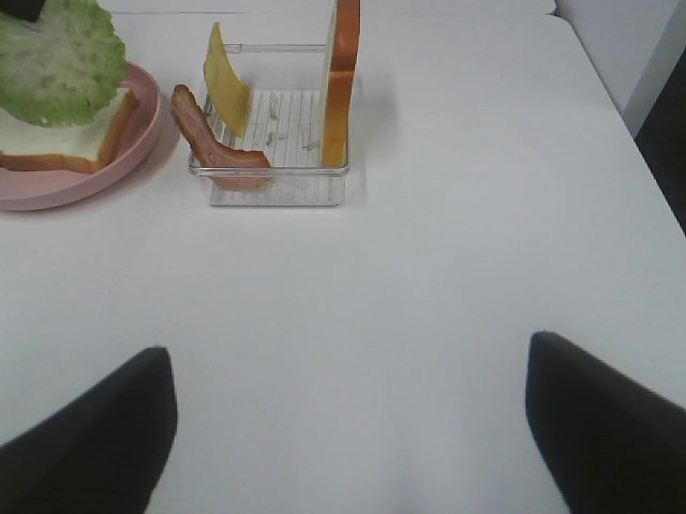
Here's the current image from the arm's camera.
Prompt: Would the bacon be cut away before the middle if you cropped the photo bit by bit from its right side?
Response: No

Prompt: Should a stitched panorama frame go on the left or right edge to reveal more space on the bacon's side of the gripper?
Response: Left

